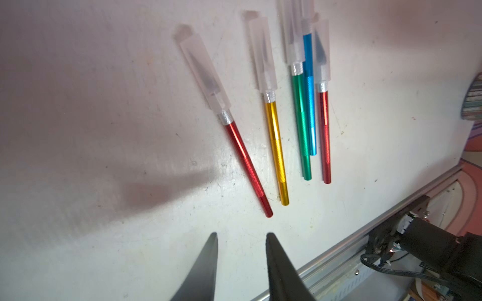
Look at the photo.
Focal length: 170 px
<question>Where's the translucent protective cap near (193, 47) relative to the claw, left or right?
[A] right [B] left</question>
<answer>B</answer>
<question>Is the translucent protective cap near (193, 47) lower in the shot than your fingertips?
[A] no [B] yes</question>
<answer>A</answer>
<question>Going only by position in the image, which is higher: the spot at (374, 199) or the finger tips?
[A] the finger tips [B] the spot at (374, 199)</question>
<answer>B</answer>
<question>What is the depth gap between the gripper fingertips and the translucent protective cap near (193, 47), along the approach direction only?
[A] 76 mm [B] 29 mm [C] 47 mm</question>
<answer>C</answer>
